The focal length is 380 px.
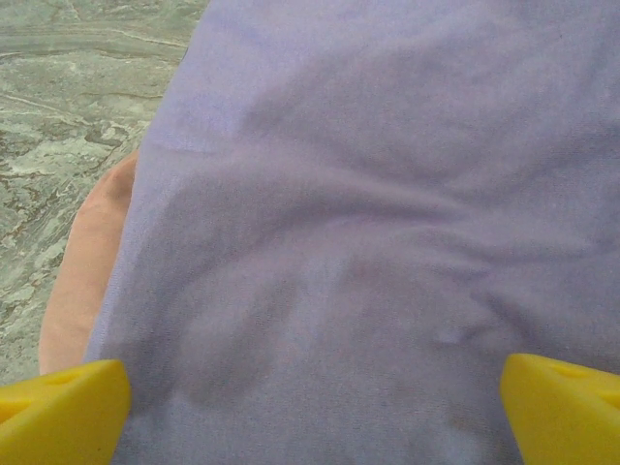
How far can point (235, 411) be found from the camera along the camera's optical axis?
9.2 cm

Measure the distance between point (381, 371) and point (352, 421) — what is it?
14mm

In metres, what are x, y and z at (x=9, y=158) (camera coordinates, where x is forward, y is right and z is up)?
(0.218, -0.176, 0.043)

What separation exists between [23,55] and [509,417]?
37.9 cm

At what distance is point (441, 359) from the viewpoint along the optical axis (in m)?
0.098

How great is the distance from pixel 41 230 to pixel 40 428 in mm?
153

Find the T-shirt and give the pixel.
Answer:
(387,223)

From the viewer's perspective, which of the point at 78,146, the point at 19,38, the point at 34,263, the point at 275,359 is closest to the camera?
the point at 275,359

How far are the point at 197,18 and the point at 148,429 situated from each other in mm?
341

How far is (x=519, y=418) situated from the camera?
8.7 cm

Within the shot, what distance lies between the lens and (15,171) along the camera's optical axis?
0.692 feet

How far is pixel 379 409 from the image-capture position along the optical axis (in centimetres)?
9.2

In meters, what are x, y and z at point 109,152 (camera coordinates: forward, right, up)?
(0.223, -0.119, 0.048)

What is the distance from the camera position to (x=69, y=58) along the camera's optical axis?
0.287 metres

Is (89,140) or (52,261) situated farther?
(89,140)

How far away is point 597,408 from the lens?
0.065m

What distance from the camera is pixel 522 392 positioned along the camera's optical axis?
0.281 feet

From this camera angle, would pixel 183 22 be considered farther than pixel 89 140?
Yes
